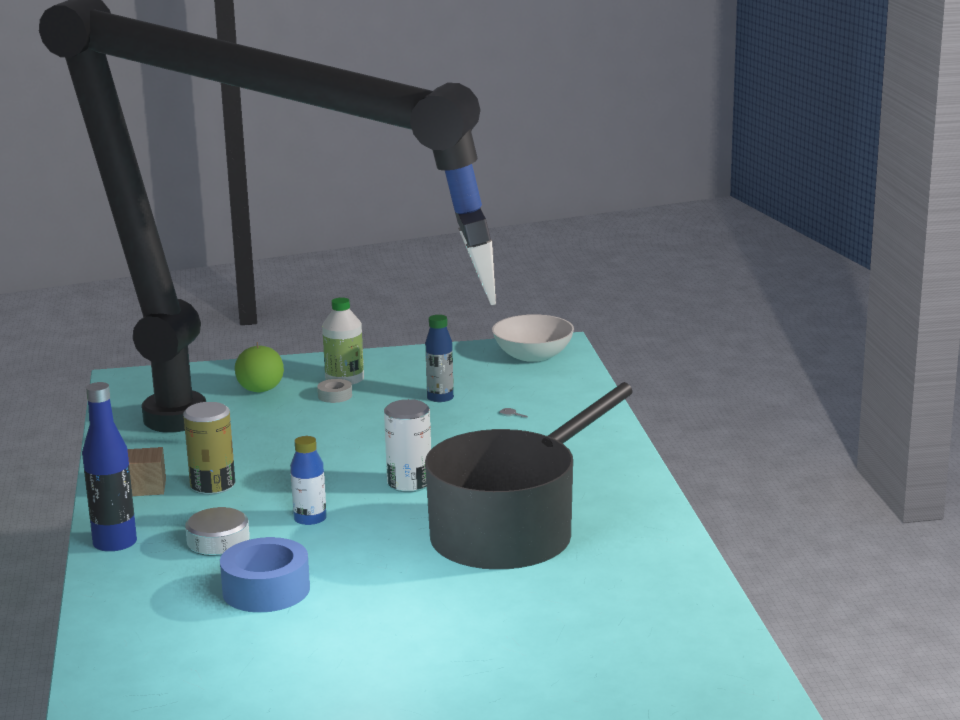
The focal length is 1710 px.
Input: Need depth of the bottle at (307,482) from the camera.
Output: Seen from the camera, the bottle at (307,482) lies at a depth of 236 centimeters.
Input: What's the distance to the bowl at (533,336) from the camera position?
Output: Relative to the camera, the bowl at (533,336) sits at a depth of 300 centimeters.
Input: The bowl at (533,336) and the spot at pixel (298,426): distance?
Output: distance from the bowl at (533,336) to the spot at pixel (298,426) is roughly 51 centimeters
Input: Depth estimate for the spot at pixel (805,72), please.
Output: The spot at pixel (805,72) has a depth from the camera of 562 centimeters.
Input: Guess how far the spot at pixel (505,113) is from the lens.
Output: The spot at pixel (505,113) appears at a camera distance of 581 centimeters.
